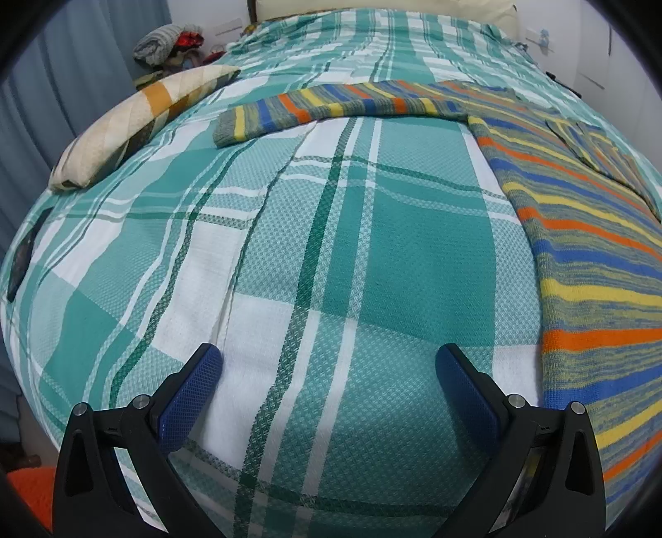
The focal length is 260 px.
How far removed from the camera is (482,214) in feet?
0.395

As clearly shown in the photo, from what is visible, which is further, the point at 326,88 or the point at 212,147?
the point at 326,88

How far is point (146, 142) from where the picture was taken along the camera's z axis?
276mm

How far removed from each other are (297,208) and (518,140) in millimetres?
219

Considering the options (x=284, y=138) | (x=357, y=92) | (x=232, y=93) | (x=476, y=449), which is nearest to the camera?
(x=476, y=449)

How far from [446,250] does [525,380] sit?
7.0 centimetres

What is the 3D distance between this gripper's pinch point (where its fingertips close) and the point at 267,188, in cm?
9.3

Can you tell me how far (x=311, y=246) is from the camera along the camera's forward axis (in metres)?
0.115

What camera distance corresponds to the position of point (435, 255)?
0.107 meters

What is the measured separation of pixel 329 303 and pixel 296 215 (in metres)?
0.052

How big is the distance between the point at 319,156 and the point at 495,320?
0.141m

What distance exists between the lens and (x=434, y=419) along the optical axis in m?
0.074

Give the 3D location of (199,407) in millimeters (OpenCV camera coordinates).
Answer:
(-46, 48, 74)

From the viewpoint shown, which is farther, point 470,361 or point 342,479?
point 470,361

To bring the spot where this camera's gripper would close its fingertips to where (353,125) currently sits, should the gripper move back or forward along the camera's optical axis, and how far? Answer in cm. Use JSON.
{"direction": "forward", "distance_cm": 5.3}

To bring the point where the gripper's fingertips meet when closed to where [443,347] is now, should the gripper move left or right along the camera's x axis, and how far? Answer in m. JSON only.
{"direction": "right", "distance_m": 0.043}

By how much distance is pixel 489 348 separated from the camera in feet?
0.282

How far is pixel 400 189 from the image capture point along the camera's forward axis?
0.438ft

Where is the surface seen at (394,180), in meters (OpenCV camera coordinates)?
(0.038, -0.054, 0.138)

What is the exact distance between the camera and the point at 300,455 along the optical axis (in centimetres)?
7.0

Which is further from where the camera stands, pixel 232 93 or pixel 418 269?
pixel 232 93

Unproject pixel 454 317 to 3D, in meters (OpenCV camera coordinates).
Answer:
(0.051, 0.018, 0.094)

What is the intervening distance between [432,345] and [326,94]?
0.256m

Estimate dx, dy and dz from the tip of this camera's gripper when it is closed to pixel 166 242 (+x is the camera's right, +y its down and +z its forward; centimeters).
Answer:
(-9.8, -5.3, 0.1)

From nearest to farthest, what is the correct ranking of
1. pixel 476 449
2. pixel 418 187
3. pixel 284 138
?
1. pixel 476 449
2. pixel 418 187
3. pixel 284 138

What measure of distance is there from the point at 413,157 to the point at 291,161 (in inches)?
3.22

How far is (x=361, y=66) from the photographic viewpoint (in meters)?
0.331
